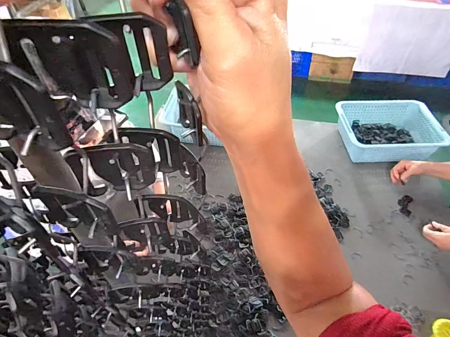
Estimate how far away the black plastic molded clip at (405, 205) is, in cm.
101.1
